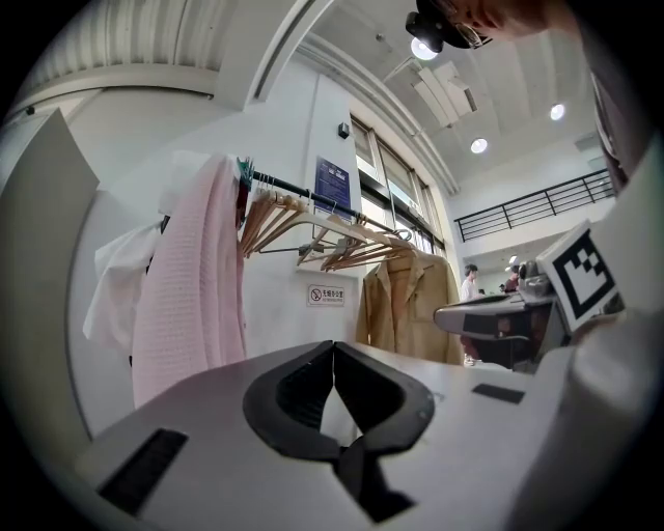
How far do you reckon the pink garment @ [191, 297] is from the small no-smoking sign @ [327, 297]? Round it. My estimate is 79 centimetres.
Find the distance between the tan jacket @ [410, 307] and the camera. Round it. It's roughly 67 centimetres from the lens.
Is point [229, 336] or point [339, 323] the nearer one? Point [229, 336] sits closer.
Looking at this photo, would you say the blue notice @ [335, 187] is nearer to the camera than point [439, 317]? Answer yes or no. no
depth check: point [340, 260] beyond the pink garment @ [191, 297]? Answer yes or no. yes
